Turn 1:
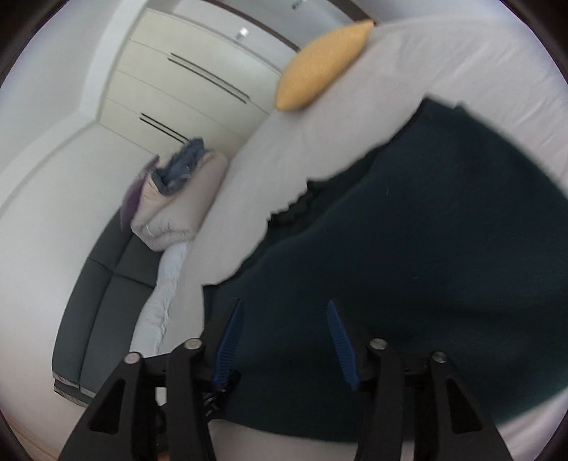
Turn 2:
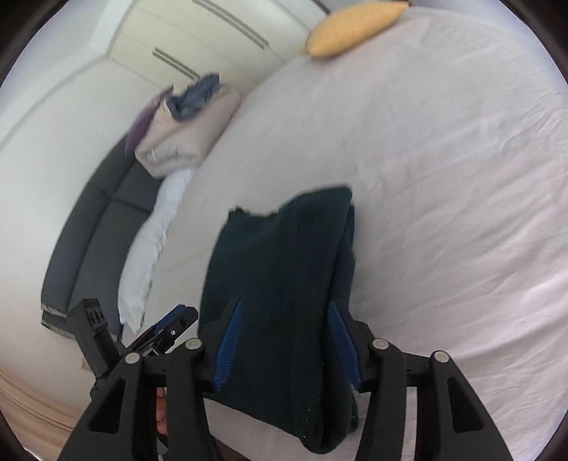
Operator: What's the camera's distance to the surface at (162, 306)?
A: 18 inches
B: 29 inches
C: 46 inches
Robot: B
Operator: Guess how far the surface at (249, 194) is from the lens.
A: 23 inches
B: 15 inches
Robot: A
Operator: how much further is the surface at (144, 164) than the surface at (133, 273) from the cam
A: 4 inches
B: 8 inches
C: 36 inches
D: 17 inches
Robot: D
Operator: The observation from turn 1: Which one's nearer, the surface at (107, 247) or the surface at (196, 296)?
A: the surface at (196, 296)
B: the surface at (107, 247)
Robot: A
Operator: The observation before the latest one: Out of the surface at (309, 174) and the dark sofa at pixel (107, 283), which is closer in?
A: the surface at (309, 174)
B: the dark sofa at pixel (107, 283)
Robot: A
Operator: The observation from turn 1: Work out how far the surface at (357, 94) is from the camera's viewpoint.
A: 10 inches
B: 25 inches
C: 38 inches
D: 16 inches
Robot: D
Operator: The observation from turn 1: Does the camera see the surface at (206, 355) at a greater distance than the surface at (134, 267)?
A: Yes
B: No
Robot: B
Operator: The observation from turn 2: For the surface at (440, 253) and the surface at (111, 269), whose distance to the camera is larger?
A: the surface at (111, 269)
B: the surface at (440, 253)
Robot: A
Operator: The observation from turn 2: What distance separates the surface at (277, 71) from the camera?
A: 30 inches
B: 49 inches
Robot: B
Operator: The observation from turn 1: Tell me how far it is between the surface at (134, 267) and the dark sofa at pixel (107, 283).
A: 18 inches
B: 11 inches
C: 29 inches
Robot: B
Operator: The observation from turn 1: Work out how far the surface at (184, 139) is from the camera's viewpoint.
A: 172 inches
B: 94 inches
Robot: B
